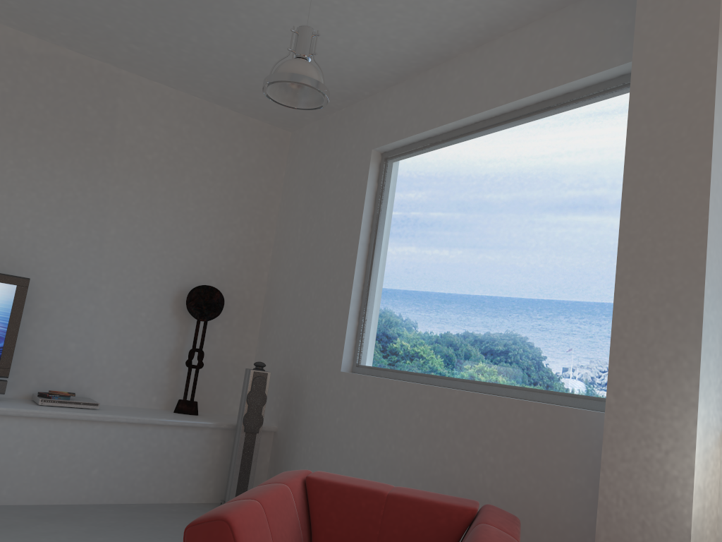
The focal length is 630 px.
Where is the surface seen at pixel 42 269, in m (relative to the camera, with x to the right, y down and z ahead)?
(-2.55, -0.01, 5.00)

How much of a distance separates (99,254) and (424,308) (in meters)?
2.81

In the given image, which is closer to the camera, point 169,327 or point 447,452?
point 447,452

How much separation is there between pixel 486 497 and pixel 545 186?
1811 millimetres

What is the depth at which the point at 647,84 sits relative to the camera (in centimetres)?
291

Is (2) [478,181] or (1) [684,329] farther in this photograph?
(2) [478,181]

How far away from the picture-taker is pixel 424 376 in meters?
4.22

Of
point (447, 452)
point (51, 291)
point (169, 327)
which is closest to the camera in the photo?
point (447, 452)

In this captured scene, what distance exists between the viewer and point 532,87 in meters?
3.78

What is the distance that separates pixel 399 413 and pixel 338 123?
275cm

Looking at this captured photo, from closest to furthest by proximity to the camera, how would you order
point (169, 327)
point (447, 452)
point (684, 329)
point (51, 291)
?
point (684, 329), point (447, 452), point (51, 291), point (169, 327)

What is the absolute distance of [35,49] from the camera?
5.04m

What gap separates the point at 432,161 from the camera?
15.2 feet

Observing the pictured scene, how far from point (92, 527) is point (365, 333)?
228cm

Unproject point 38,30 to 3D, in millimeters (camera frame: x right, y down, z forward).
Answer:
(-2542, -1892, 4928)

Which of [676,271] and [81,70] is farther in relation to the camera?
[81,70]

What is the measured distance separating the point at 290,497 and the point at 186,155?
390cm

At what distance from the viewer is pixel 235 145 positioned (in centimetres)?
602

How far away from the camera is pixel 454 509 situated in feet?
8.75

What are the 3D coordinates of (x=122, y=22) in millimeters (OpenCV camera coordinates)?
(-1763, -1831, 4620)

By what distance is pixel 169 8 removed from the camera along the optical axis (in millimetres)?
4322

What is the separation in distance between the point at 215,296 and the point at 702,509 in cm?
414

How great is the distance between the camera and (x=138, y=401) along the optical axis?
5392 mm
